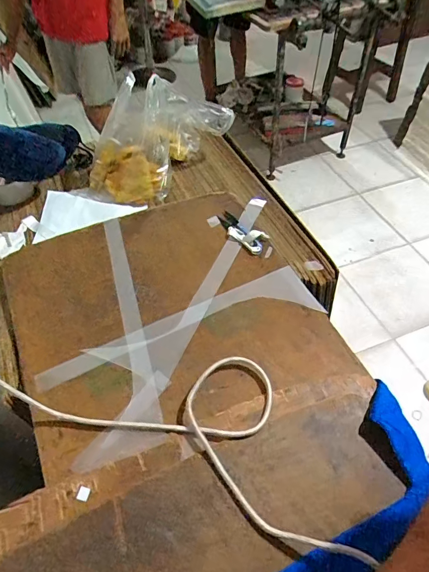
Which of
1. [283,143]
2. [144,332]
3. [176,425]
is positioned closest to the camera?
[176,425]

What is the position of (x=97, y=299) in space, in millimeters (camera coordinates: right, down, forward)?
(-190, 21, 629)

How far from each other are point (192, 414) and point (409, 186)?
2.11m

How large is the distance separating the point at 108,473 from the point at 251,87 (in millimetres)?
2269

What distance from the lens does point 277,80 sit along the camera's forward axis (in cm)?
199.9

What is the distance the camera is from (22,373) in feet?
1.85

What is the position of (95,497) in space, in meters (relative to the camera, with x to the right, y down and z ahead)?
(-0.140, 0.251, 0.460)

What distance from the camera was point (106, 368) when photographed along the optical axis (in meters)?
0.56

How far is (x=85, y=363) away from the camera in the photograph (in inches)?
22.42

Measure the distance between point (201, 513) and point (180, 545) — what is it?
0.04 metres

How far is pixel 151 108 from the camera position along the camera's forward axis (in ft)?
2.40

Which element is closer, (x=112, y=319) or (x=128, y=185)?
(x=112, y=319)

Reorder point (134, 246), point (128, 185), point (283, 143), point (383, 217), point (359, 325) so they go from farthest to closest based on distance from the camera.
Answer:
1. point (283, 143)
2. point (383, 217)
3. point (359, 325)
4. point (128, 185)
5. point (134, 246)

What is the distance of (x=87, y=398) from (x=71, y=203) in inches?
16.64

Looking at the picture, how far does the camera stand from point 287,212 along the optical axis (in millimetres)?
786

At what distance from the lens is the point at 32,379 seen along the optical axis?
0.56 m

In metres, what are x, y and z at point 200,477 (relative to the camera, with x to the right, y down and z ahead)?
(-0.016, 0.230, 0.465)

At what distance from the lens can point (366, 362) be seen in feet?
4.79

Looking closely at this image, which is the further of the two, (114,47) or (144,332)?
(114,47)

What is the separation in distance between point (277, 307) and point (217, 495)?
0.944 ft

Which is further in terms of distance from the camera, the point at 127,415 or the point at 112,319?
the point at 112,319

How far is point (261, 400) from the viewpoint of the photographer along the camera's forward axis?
0.53 metres

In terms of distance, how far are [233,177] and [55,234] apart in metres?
0.39
